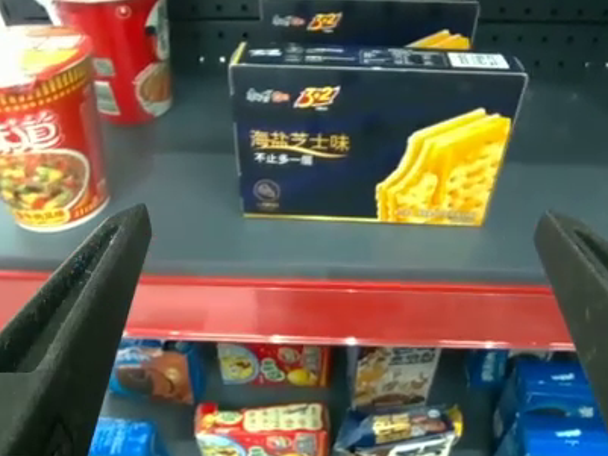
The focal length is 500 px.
(1) I'm trying to tell which is farther from the camera, the point at (172, 162) or the point at (190, 440). Answer in JSON.
Solution: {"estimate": "point at (190, 440)"}
(2) what is distance of the point at (166, 418) to the camera
In cm, please. Answer in JSON.
Solution: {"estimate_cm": 59.2}
(3) Going by depth from the camera, is the point at (205, 374) the nearer one relative to the point at (354, 182)? Answer in JSON.
Solution: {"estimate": false}
(4) For the log: distance between the point at (190, 440) and the point at (446, 228)? In cm, please. Answer in JSON.
Solution: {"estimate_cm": 44.1}
(5) Between the point at (172, 162) and the point at (37, 185), how far is it? In cm, please. Answer in JSON.
Solution: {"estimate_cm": 10.2}
(6) What is the depth value of the point at (37, 185)? In cm, please. Answer in JSON.
Solution: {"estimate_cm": 27.0}
(7) Guess how far the point at (446, 228) is from the lens. In cm, please. Answer in JSON.
Solution: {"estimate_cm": 29.3}
